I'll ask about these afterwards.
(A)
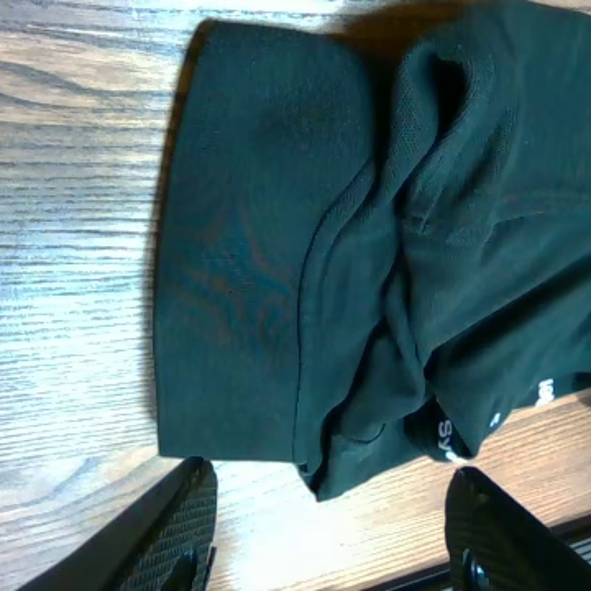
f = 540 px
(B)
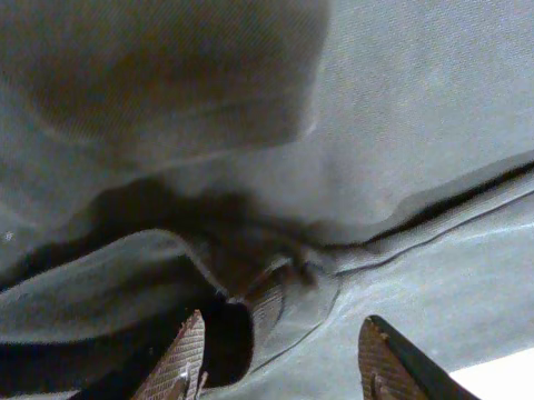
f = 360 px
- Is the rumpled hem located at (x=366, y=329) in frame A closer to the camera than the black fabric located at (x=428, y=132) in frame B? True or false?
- false
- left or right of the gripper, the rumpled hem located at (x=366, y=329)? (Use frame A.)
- right
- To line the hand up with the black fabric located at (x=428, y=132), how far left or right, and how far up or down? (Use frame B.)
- 59 millimetres to the right; 33 millimetres up
